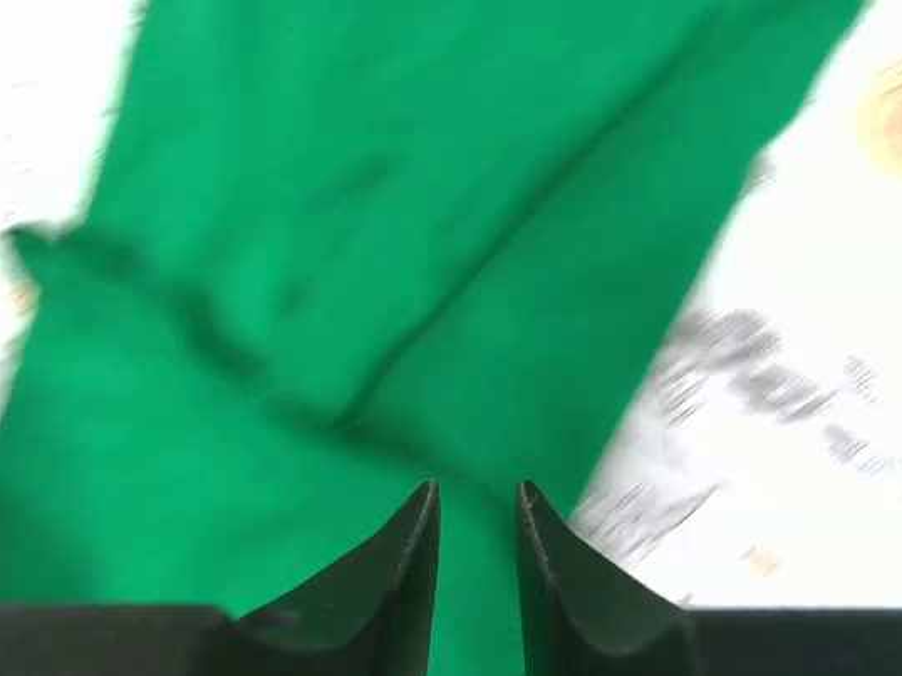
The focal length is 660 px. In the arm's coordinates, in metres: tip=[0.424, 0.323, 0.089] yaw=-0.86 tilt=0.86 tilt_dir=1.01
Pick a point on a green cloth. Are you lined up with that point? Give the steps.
Green cloth: pixel (389, 247)
Spot straight below the gripper: (544, 457)
Error right in the picture ≈ -0.051 m
Error up in the picture ≈ 0.068 m
Picture right, in the arm's axes = (cos(yaw), sin(yaw)) = (cos(-0.86), sin(-0.86)) = (0.652, -0.758)
Picture up, in the arm's axes = (-sin(yaw), cos(yaw)) = (0.758, 0.652)
Move = error right × picture right + error up × picture up = -0.051 × (0.652, -0.758) + 0.068 × (0.758, 0.652) = (0.018, 0.083) m
Target = tip + move = (0.424, 0.323) + (0.018, 0.083) = (0.442, 0.406) m
Length of the move = √(0.018² + 0.083²) = 0.085 m
Lined up (within 0.02 m)? 0.085 ≥ 0.02, so no
